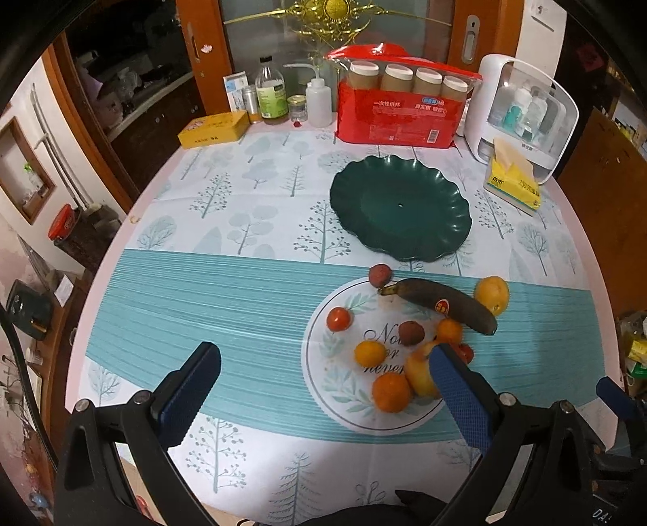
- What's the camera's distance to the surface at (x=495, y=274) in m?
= 0.329
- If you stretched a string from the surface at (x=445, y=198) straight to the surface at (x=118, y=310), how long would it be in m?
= 0.615
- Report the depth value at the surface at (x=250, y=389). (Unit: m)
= 0.268
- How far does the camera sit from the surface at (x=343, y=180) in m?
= 0.405
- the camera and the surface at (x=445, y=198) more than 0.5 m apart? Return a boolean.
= False
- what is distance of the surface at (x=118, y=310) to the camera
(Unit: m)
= 0.322
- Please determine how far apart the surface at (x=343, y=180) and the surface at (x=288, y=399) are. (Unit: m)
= 0.346
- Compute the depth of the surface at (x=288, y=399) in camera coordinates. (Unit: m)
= 0.262
